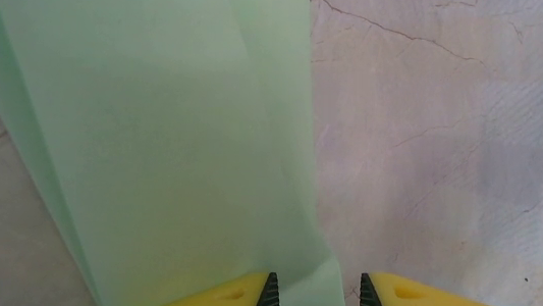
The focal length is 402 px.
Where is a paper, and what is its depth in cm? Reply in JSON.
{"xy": [148, 99], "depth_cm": 7.1}
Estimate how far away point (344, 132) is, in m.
0.111
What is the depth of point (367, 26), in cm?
11.2
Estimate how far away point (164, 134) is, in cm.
7.4
